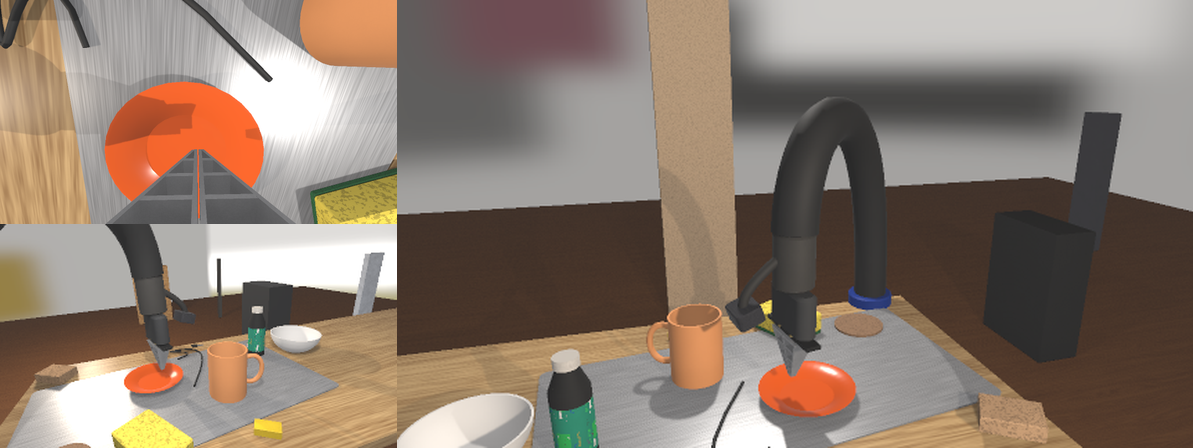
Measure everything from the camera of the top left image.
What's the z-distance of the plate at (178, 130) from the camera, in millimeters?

Around 145 mm.

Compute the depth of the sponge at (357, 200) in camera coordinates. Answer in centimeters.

Around 15.1 cm.

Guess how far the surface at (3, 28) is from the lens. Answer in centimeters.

Around 11.8 cm.

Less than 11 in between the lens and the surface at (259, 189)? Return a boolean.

True

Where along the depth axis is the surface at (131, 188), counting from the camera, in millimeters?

Around 151 mm.

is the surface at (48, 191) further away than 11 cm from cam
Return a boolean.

True

